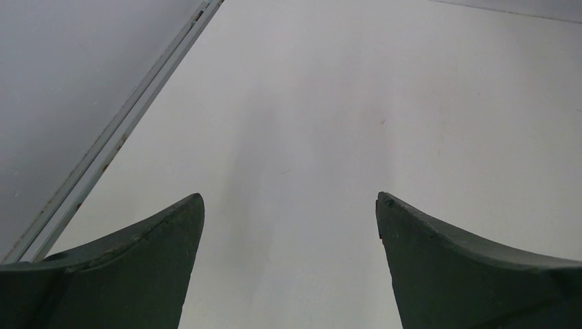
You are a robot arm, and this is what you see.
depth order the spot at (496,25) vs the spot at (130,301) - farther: the spot at (496,25)
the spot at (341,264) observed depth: 0.232 m
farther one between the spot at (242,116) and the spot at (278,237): the spot at (242,116)
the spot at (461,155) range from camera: 0.286 m
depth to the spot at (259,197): 0.263 m
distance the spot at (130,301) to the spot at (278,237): 0.170 m
